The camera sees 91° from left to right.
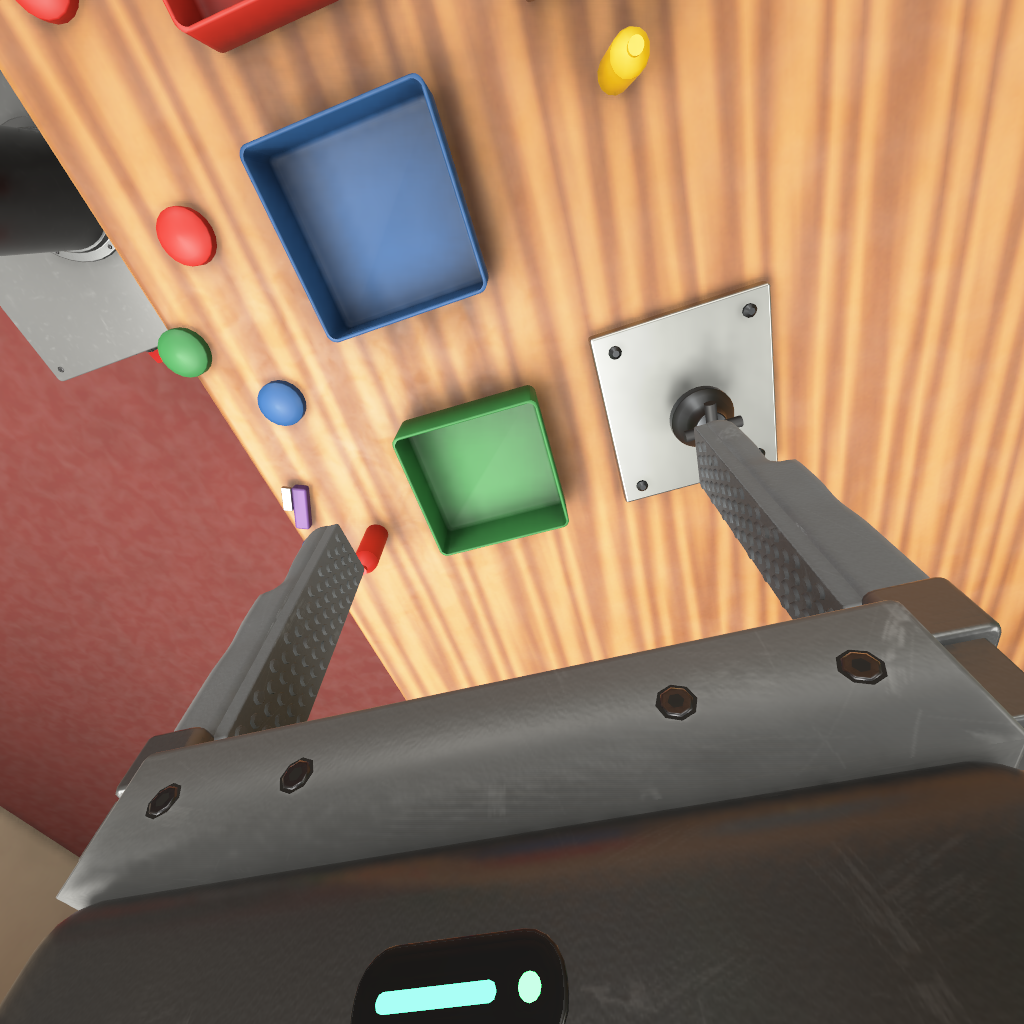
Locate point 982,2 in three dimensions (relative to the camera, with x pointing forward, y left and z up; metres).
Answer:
(0.347, -0.329, 0.357)

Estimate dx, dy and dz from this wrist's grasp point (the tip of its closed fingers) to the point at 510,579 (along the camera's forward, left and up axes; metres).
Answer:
(0.453, 0.003, -0.085)

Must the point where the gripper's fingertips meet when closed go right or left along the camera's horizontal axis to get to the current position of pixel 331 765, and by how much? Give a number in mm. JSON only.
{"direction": "left", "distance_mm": 25}

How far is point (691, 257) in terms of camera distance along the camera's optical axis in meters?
0.428

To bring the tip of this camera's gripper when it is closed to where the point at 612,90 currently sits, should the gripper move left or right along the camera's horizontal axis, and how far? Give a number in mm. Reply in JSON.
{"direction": "right", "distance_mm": 71}

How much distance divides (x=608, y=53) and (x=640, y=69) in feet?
0.084

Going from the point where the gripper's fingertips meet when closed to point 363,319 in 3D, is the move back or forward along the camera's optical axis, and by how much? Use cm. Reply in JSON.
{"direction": "forward", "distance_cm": 29.4}

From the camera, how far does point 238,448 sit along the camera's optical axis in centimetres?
135.6

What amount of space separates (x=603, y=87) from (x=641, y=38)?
0.064 metres

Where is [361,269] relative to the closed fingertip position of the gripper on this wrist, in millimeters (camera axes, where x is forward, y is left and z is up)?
(273, 131, 206)

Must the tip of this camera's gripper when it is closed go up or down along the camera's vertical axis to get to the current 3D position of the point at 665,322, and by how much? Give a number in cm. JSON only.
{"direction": "up", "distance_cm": 16.6}

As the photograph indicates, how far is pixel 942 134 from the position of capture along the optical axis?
0.385 metres

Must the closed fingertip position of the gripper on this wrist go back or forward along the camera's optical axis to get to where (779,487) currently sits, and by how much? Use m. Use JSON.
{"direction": "back", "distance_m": 0.049}

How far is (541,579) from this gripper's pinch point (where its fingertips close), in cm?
46.2

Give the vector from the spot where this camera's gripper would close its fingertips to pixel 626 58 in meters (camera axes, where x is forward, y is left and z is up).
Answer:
(0.158, -0.071, 0.283)

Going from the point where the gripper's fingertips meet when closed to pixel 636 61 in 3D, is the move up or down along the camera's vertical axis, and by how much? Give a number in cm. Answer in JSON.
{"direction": "up", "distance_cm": 28.2}

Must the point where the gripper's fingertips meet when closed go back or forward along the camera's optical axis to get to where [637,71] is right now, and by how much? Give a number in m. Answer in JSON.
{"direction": "forward", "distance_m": 0.166}

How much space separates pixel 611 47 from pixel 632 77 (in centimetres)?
2.1

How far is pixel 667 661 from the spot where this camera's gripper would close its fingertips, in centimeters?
9.5

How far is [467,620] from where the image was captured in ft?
2.103
